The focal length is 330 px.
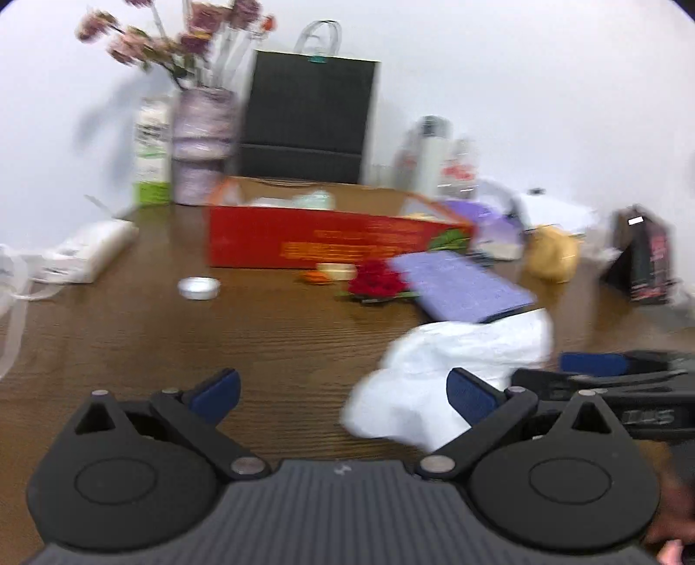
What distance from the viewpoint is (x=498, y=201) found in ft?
1.724

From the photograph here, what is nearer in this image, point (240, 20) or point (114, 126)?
point (240, 20)

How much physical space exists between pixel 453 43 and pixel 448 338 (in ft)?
2.595

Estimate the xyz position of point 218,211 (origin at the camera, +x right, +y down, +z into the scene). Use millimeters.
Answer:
(-131, -82, 311)

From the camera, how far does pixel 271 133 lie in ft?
1.851

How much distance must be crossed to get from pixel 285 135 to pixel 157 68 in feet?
1.261

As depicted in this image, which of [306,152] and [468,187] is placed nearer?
[306,152]

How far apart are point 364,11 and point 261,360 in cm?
77.9

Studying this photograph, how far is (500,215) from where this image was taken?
0.498 meters

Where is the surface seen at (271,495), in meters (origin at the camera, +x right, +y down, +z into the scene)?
(-0.013, 0.037, 0.050)

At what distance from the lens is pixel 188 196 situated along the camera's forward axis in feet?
1.906

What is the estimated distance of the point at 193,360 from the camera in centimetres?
20.6

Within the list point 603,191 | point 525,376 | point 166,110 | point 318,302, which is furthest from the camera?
point 603,191

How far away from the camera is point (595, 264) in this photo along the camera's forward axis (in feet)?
2.145

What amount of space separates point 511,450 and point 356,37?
0.806 meters

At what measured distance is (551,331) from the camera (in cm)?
31.0

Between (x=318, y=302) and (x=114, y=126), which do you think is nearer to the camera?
(x=318, y=302)

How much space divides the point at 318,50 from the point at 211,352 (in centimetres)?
68.5

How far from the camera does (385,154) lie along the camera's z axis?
0.725m

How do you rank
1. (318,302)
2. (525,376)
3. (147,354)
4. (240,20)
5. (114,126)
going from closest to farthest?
(525,376), (147,354), (318,302), (240,20), (114,126)

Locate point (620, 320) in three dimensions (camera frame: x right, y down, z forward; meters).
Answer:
(0.430, 0.047, 0.368)

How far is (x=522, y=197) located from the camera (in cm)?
77.1

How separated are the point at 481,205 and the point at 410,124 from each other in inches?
11.79
